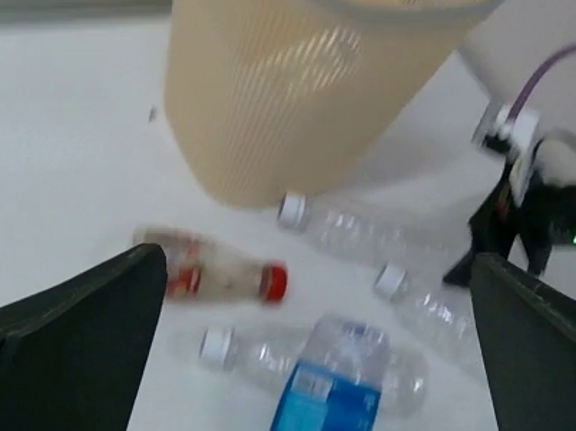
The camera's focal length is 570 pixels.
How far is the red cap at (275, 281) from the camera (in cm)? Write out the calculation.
Physical size ≈ 3.5 cm
Edge pixels: (275, 265), (275, 301)
Size in the image = 301 − 265 = 36 px
Depth = focal length × physical size ÷ size in the image = 570 × 3.5 ÷ 36 = 55.4 cm
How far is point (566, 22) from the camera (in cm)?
78.4
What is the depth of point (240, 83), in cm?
46.2
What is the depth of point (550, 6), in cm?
79.7
